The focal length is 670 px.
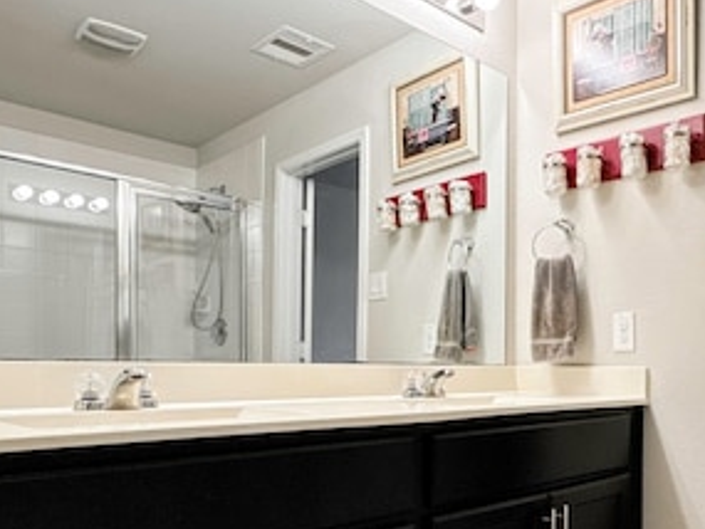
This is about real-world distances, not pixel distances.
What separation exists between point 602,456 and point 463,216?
93 cm

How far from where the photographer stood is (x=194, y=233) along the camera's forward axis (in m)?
1.81

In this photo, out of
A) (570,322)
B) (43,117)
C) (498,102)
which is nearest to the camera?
(43,117)

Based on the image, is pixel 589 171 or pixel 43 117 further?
pixel 589 171

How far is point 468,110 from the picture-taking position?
90.4 inches

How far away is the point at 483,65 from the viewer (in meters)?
2.34

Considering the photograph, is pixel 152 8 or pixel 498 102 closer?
pixel 152 8

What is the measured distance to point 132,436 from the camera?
3.25 feet

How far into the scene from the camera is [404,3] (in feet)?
7.20

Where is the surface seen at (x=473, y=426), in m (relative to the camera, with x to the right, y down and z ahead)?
(0.26, 0.35, 1.41)

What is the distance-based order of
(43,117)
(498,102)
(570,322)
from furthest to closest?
(498,102) > (570,322) > (43,117)

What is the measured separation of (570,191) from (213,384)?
1.21m

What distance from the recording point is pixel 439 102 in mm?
2254

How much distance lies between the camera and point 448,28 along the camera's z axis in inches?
89.8

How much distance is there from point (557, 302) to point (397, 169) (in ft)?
2.12

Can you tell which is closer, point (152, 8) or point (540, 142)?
point (152, 8)

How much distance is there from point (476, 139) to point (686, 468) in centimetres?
126

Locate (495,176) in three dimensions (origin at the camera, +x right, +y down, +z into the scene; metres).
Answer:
(0.49, -0.29, 2.29)

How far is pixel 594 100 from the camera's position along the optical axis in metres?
2.09

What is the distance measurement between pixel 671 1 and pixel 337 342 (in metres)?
1.36

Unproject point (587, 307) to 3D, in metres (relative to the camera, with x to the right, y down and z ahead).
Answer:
(0.74, 0.13, 2.02)

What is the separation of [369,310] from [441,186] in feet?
1.58

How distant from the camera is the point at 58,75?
1724 millimetres
